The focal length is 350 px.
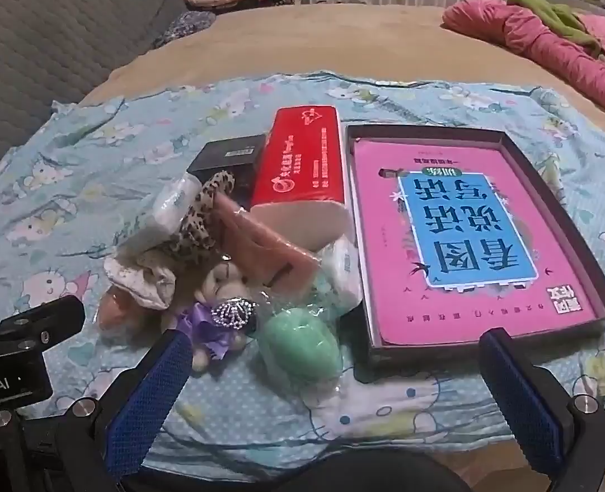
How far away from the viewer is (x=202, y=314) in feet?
0.788

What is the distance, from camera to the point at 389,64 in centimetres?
70.4

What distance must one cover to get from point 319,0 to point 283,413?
2980 mm

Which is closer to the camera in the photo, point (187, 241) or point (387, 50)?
point (187, 241)

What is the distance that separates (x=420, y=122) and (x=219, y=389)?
18.49 inches

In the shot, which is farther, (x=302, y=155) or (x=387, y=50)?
(x=387, y=50)

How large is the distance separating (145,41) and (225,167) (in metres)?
1.277

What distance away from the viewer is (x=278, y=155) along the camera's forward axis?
0.968 ft

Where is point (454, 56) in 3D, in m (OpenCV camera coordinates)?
(0.395, -0.507, 0.757)

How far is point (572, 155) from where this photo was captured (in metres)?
0.401

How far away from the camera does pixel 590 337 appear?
8.47 inches

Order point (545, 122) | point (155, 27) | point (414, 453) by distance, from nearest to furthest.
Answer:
point (414, 453)
point (545, 122)
point (155, 27)

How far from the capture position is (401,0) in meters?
2.275

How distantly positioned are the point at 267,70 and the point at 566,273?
0.705 m

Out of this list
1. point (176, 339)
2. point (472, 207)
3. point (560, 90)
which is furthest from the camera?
point (560, 90)

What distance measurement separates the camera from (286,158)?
0.290m

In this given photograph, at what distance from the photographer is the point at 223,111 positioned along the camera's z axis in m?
0.580

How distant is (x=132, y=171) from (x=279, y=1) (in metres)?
1.786

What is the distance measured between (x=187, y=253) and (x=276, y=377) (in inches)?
4.30

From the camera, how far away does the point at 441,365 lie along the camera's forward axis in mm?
228

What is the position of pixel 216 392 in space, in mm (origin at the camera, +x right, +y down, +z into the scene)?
(-66, 109, 239)

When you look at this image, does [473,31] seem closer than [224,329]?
No

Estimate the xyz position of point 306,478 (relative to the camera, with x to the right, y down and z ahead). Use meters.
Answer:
(-0.001, 0.152, 0.189)
